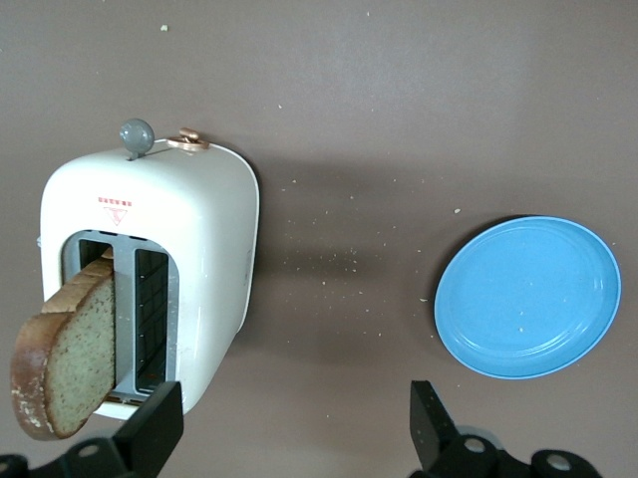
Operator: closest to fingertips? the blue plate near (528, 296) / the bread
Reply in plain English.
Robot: Pretty sure it's the bread.
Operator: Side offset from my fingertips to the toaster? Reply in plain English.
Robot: Around 91 millimeters to the left.
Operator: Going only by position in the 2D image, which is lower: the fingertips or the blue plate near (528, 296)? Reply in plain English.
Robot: The fingertips are lower in the 2D image.
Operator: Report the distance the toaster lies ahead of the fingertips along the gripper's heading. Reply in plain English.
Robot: 106 millimeters in the pointing direction.
